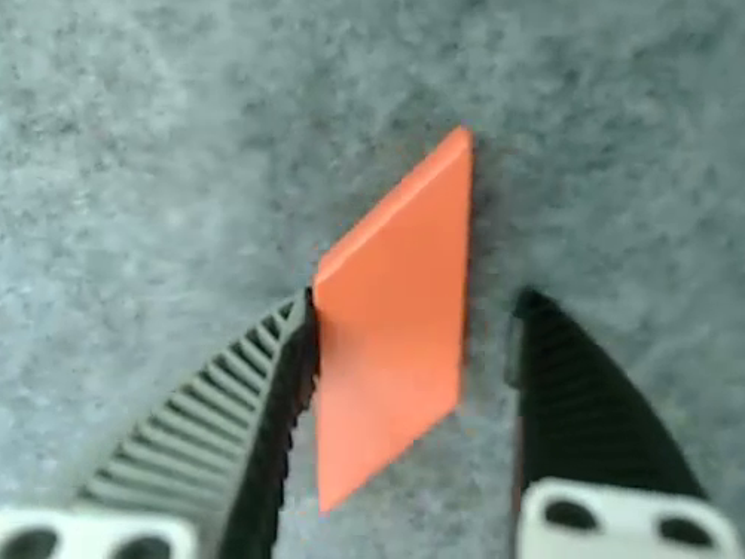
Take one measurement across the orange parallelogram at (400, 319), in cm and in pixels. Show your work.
Actual size ≈ 2.5 cm
Endpoints: (319, 316), (466, 322)
Size in the image = √((466 − 319)² + (322 − 316)²) = 147 px
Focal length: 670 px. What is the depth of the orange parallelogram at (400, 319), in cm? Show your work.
Depth = focal length × actual size ÷ size in the image = 670 × 2.5 ÷ 147 = 11.4 cm
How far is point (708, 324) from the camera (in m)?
0.119
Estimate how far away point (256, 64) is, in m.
0.105
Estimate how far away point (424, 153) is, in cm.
10.9
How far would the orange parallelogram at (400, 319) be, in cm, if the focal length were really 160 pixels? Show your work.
Depth = focal length × actual size ÷ size in the image = 160 × 2.5 ÷ 147 = 2.7 cm
